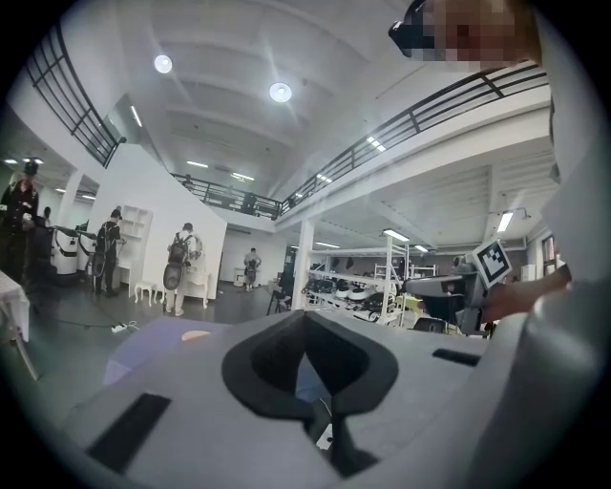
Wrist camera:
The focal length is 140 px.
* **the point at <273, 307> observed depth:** 11.9 feet
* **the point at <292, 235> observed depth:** 18.6 feet
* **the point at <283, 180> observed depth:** 22.7 feet
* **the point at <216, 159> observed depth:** 19.9 feet
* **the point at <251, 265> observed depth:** 16.2 feet
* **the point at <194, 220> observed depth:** 9.8 feet
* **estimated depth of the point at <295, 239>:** 18.8 feet
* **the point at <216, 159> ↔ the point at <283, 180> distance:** 12.0 feet
